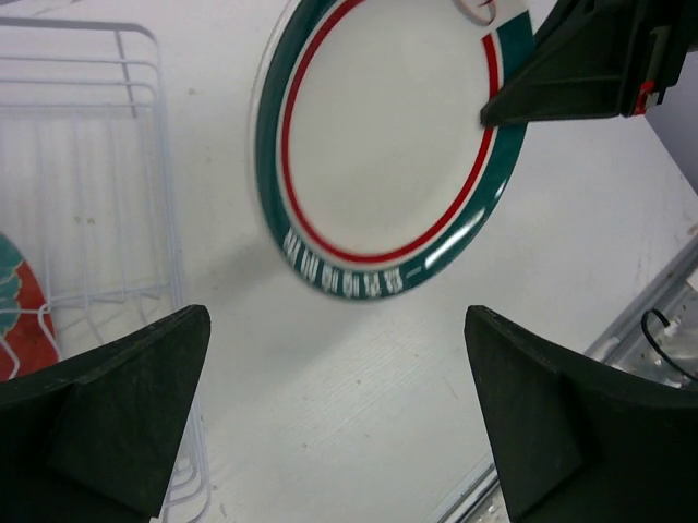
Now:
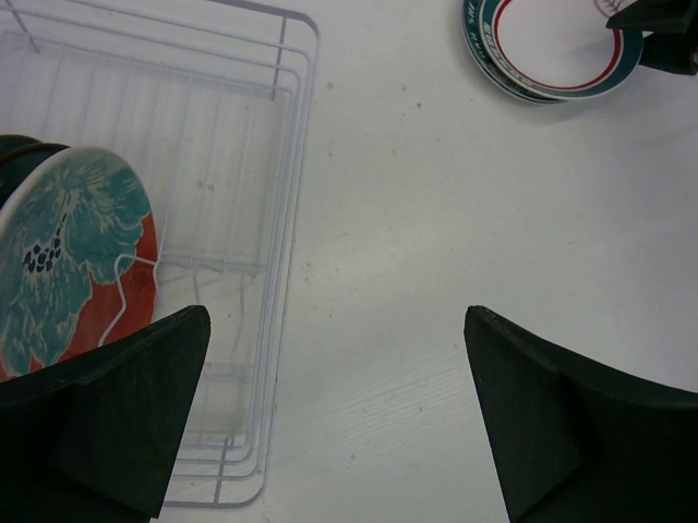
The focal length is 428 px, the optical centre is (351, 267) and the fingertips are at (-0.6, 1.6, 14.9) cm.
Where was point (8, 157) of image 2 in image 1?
out of view
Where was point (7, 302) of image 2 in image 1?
out of view
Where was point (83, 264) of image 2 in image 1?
out of view
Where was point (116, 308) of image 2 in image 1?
[8, 369]
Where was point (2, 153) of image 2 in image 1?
out of view
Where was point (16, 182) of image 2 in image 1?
out of view
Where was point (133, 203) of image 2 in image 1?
[1, 255]
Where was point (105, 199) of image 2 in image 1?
out of view
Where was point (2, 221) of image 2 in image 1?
out of view
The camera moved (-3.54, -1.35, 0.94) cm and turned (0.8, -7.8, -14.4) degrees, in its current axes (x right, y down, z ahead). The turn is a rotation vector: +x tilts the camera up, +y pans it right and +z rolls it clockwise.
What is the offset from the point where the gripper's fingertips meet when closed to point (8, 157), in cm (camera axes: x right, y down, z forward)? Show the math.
Same point in image 1: out of view, so can't triangulate
Depth ≈ 23.4 cm
Right of the camera ≈ -19.1 cm
Down from the camera ≈ -6.1 cm
Offset = (right, down, depth) - fingertips = (-19.1, -6.1, 23.4) - (-0.6, 1.6, 14.9) = (-18.5, -7.7, 8.5) cm
Would the fingertips close on that exact spot? no
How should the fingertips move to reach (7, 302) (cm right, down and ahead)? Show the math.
Same point in image 1: out of view, so can't triangulate
Depth ≈ 23.1 cm
Right of the camera ≈ -18.9 cm
Down from the camera ≈ 1.9 cm
Offset = (right, down, depth) - fingertips = (-18.9, 1.9, 23.1) - (-0.6, 1.6, 14.9) = (-18.3, 0.3, 8.2) cm
Would the fingertips close on that exact spot? no
